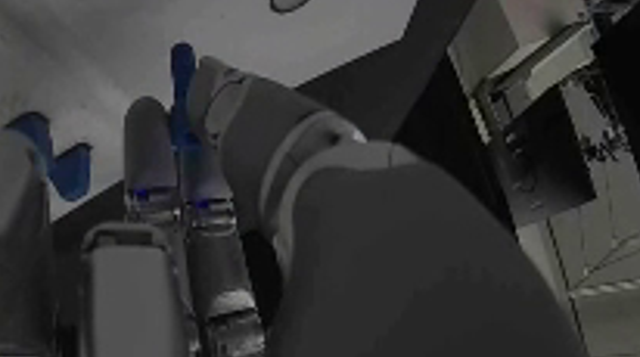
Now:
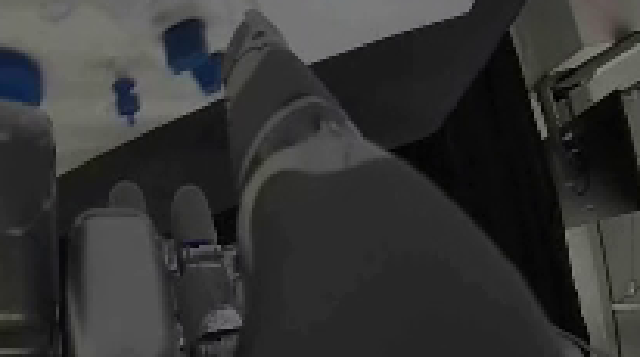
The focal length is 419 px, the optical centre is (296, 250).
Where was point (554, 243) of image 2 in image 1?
[516, 244]
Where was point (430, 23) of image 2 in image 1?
[354, 57]
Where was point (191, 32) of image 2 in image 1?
[36, 128]
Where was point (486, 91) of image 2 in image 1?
[428, 112]
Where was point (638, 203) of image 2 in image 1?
[587, 193]
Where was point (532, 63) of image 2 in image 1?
[470, 72]
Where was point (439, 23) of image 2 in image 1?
[367, 55]
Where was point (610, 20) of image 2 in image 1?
[543, 16]
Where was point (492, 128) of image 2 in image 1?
[433, 144]
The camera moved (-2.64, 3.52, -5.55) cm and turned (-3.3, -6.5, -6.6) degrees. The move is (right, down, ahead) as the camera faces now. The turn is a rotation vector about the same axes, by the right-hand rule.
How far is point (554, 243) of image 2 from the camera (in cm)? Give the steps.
Match in image 1: (516, 244)
Lens distortion: too large to triangulate
Depth by eye ≈ 123.7 cm
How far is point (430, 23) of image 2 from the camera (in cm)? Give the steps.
Match in image 1: (354, 57)
Lens distortion: too large to triangulate
Depth by eye ≈ 29.8 cm
